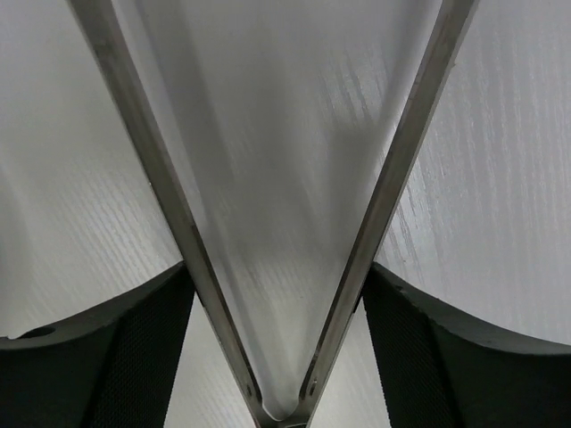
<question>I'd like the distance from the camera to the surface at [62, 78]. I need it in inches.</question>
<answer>That's 4.9 in.</answer>
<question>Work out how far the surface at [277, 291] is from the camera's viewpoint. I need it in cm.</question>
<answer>It's about 15.5 cm away.</answer>
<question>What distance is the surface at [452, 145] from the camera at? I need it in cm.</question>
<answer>Depth: 13.0 cm.</answer>
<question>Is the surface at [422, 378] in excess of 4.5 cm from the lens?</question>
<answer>yes</answer>
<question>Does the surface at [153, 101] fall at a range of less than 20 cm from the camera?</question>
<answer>yes</answer>
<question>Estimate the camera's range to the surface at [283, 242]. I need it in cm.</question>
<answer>14.6 cm, roughly.</answer>
